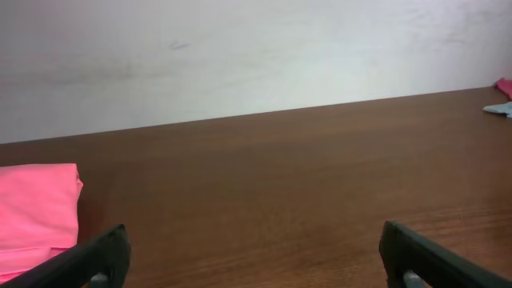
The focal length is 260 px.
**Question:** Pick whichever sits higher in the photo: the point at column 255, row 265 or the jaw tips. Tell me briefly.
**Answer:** In the photo, the jaw tips appear higher than the point at column 255, row 265.

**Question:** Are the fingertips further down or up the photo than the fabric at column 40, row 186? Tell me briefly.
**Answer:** In the photo, the fingertips appear further down.

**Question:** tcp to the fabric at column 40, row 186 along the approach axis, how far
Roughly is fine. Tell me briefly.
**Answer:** 8 inches along the approach axis.

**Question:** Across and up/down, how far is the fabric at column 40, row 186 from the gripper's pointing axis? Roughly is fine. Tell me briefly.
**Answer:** Move the gripper 11 inches left and 5 inches down.

